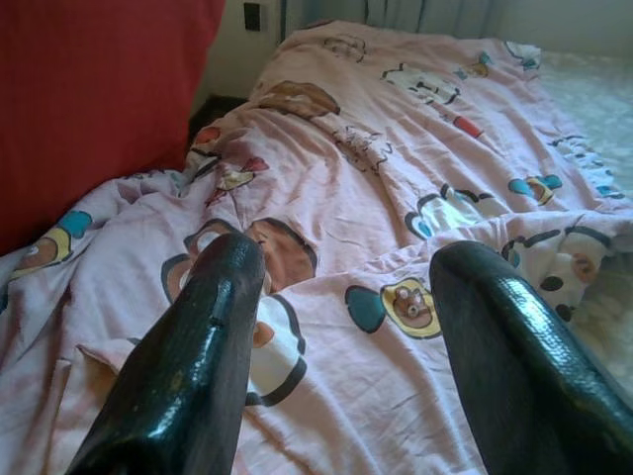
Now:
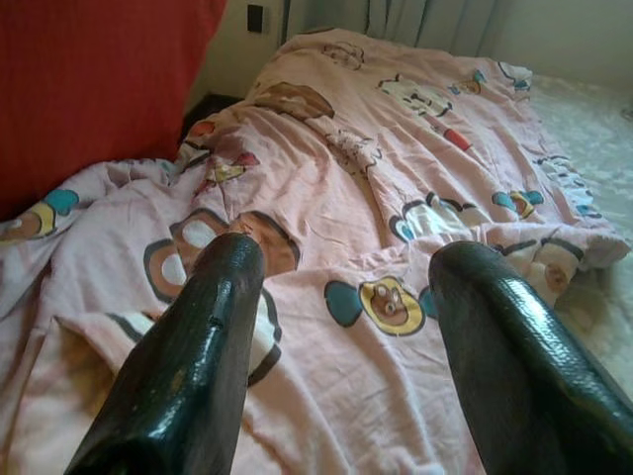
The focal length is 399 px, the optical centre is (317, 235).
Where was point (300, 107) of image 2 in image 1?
[305, 105]
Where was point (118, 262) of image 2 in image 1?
[136, 283]
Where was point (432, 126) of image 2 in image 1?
[441, 114]
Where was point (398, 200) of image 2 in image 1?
[412, 195]
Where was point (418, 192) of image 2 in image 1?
[432, 185]
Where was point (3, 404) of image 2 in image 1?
[35, 439]
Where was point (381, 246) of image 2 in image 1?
[399, 246]
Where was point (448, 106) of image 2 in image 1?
[456, 92]
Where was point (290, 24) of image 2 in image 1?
[288, 19]
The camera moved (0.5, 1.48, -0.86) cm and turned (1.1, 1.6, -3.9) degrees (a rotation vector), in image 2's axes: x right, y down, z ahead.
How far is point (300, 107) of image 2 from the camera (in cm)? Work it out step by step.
Match in image 1: (305, 105)
Lens distortion: small
Corrected for the turn = (305, 105) rotated by (-1.1, -1.6, 3.9) degrees = (303, 112)
Shift in y = 112 - 107 = 5 px, too small to triangulate
Depth ~ 79.4 cm
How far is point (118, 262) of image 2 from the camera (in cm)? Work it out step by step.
Match in image 1: (136, 283)
Lens distortion: small
Corrected for the turn = (136, 283) rotated by (-1.1, -1.6, 3.9) degrees = (119, 278)
Shift in y = 278 - 262 = 16 px
Pixels from centre = 278 - 235 = 43 px
Depth = (focal length * move down - pixels from centre * move ahead) / shift = (399 * 1.48 - 43 * (-0.86)) / 16 = (590.52 - (-36.98)) / 16 = 627.5 / 16 = 39.2 cm
